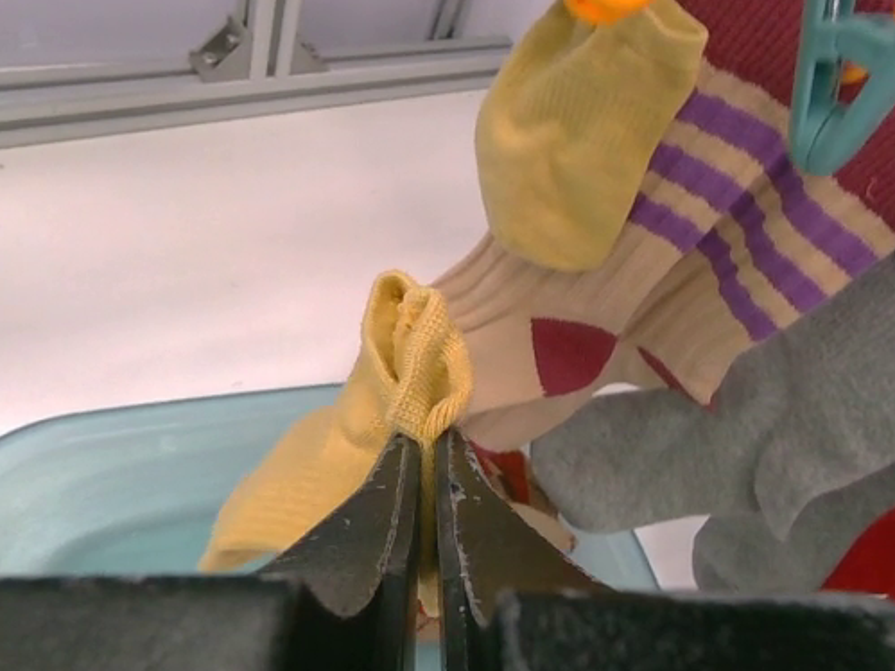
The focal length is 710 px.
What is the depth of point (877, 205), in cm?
23.5
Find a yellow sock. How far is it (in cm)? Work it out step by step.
Position in the image: (582, 104)
Endpoints: (498, 77), (651, 155)
Size in the image = √((651 - 498)² + (155 - 77)²) = 172 px
Real size ≈ 6.1 cm
Distance = focal length × real size / size in the image = 710 × 6.1 / 172 = 25.2 cm
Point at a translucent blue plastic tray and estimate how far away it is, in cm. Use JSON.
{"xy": [103, 492], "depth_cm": 41.2}
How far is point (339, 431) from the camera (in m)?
0.161
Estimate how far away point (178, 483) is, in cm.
42.8
